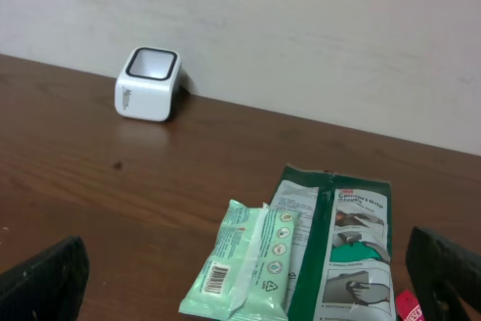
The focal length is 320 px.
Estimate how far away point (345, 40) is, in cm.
53.9
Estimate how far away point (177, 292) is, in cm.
26.8
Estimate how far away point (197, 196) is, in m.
0.377
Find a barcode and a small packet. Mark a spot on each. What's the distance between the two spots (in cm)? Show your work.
Barcode: at (218, 272), depth ~ 26.4 cm
Small packet: at (238, 292), depth ~ 24.6 cm
Difference in the image plane ~ 1.8 cm
Depth difference = 26.4 - 24.6 = 1.8 cm
Total distance = sqrt(difference in the image plane**2 + depth difference**2) = sqrt(1.8**2 + 1.8**2) = 2.5 cm
